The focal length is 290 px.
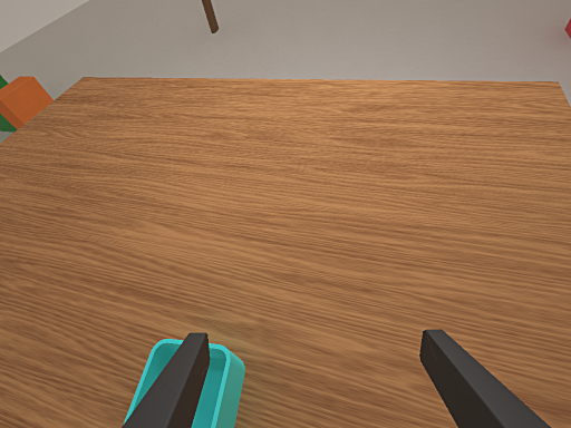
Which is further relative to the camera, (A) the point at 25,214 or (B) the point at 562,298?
(A) the point at 25,214

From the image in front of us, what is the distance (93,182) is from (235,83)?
1.545 feet

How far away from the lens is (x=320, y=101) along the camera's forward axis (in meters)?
0.738

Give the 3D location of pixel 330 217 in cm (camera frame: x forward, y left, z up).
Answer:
(51.6, -8.0, -0.7)

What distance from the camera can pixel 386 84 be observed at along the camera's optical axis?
746 millimetres

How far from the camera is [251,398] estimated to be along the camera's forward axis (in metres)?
0.365

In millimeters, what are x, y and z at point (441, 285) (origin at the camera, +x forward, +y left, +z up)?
(417, -223, -103)

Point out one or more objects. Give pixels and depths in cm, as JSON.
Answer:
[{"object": "bin", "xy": [211, 387], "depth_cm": 37.6}]

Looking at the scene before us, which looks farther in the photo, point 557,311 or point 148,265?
point 148,265

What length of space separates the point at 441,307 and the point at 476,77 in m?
2.155

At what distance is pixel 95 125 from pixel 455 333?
0.968m

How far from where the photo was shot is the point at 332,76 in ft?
7.255

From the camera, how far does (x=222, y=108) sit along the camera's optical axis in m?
0.783

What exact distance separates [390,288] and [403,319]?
4.6cm

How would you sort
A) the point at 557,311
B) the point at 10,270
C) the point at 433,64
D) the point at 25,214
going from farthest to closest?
the point at 433,64
the point at 25,214
the point at 10,270
the point at 557,311

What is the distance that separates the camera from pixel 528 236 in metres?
0.444

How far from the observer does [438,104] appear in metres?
0.668

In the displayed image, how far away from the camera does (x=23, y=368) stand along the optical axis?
16.84 inches
